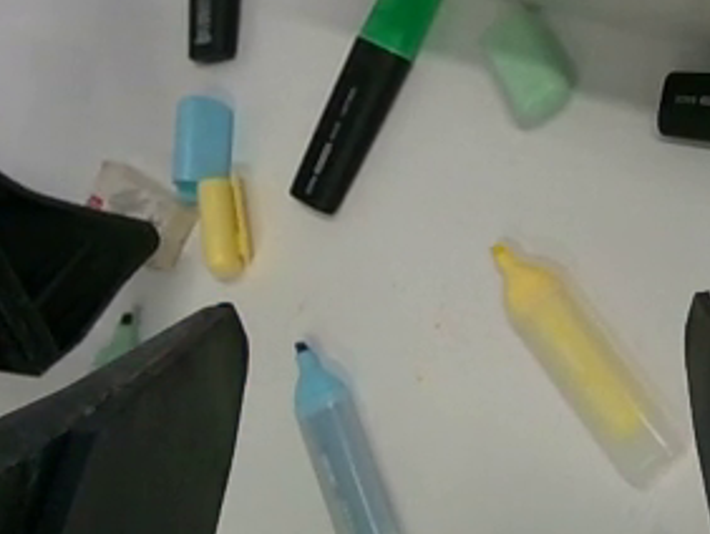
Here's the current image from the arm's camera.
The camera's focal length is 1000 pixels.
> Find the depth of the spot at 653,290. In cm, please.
About 34.9cm.
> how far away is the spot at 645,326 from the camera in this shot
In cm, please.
About 34.9cm.
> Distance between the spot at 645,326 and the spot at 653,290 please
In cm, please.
About 1.3cm.
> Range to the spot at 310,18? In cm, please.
About 44.6cm.
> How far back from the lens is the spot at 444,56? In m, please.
About 0.406m.
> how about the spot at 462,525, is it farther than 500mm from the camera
No.
